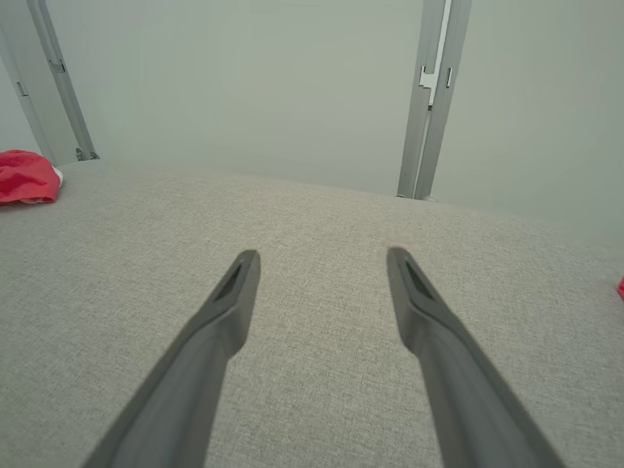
The distance between the lens and the spot at pixel (588,435) is 0.18 m.
The distance between the lens and the spot at pixel (605,34) is 0.48 m.
The distance between the lens and the spot at pixel (206,15) is 0.68 m.
The distance between the lens and the spot at pixel (563,311) is 0.25 m.
The distance between the lens and the spot at pixel (608,21) is 0.47 m.
The distance between the lens and the spot at pixel (548,301) is 0.26 m.
Seen from the camera, the spot at pixel (459,235) lies at a depth of 0.35 m.
Straight-line distance, the spot at pixel (605,34) to the spot at pixel (459,235): 0.46 m.
